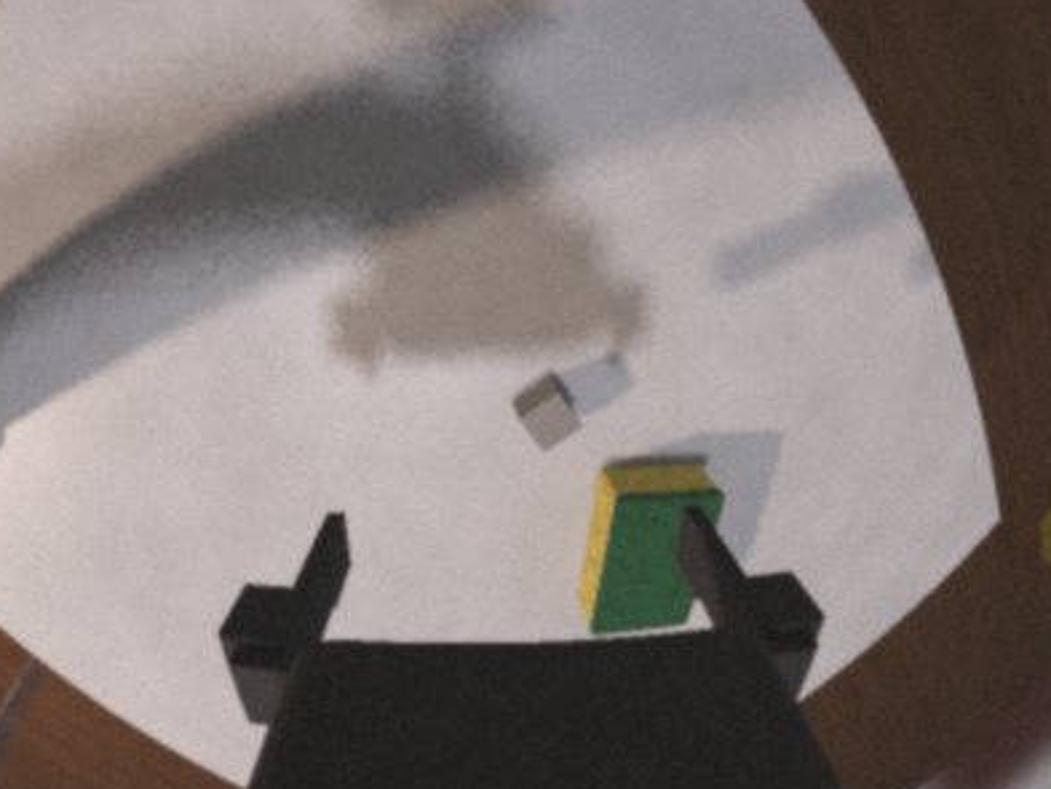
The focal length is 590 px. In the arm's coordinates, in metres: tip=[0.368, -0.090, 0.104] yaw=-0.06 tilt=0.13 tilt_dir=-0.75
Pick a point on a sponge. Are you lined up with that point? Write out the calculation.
Sponge: pixel (643, 546)
Going straight down, the gripper lands at: (480, 398)
Gap right in the picture: about 0.082 m
Gap up in the picture: about -0.076 m
Picture right, in the arm's axes = (cos(yaw), sin(yaw)) = (cos(-0.06), sin(-0.06)) = (0.998, -0.060)
Picture up, in the arm's axes = (-sin(yaw), cos(yaw)) = (0.060, 0.998)
Move = gap right * picture right + gap up * picture up = 0.082 * (0.998, -0.060) + (-0.076) * (0.060, 0.998) = (0.077, -0.081) m
New position = tip + move = (0.368, -0.090) + (0.077, -0.081) = (0.445, -0.171) m
Distance to move = sqrt(0.077^2 + (-0.081)^2) = 0.112 m
Lined up (within 0.02 m)? 0.112 >= 0.02, so no
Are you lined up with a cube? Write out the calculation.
Cube: pixel (546, 415)
Going straight down, the gripper lands at: (480, 398)
Gap right in the picture: about 0.029 m
Gap up in the picture: about -0.001 m
Picture right, in the arm's axes = (cos(yaw), sin(yaw)) = (cos(-0.06), sin(-0.06)) = (0.998, -0.060)
Picture up, in the arm's axes = (-sin(yaw), cos(yaw)) = (0.060, 0.998)
Move = gap right * picture right + gap up * picture up = 0.029 * (0.998, -0.060) + (-0.001) * (0.060, 0.998) = (0.029, -0.003) m
New position = tip + move = (0.368, -0.090) + (0.029, -0.003) = (0.397, -0.093) m
Distance to move = sqrt(0.029^2 + (-0.003)^2) = 0.029 m
Lined up (within 0.02 m)? 0.029 >= 0.02, so no
